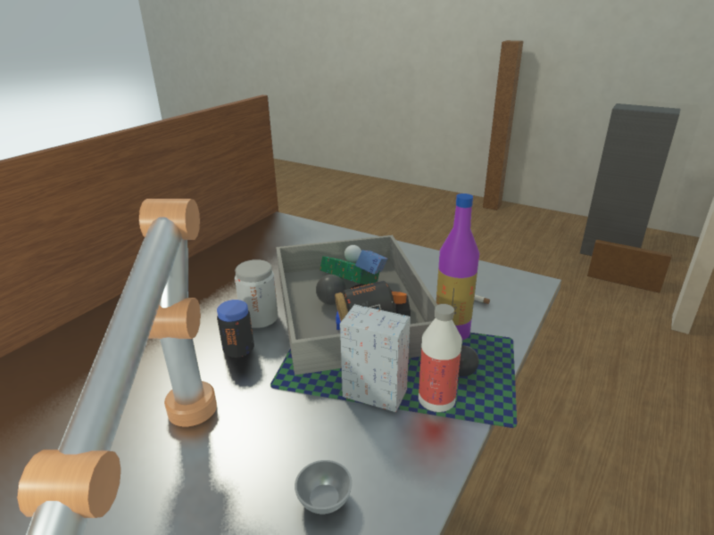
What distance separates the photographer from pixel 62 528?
1.561ft

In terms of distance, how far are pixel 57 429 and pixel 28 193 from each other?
458 millimetres

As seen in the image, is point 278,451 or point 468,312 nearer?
point 278,451

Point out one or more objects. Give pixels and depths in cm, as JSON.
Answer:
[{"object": "bottle", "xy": [459, 267], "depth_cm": 95.2}, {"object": "jar", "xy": [366, 298], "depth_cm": 99.3}]

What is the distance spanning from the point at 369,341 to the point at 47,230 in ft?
2.347

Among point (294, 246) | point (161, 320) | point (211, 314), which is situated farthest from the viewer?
point (294, 246)

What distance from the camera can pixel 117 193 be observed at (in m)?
1.146

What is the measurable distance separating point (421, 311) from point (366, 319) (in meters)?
0.305

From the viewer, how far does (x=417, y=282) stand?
1.113m

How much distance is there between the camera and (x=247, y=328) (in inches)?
38.64

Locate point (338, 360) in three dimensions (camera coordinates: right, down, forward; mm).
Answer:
(-35, 177, 956)

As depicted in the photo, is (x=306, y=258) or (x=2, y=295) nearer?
(x=2, y=295)

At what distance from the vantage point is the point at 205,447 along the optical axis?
80.5 centimetres

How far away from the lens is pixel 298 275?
127.7 cm

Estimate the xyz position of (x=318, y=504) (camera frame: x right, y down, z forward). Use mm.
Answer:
(-55, 333, 709)

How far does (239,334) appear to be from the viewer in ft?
3.190

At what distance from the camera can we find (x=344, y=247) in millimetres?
1289

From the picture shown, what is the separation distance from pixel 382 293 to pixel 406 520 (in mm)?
426
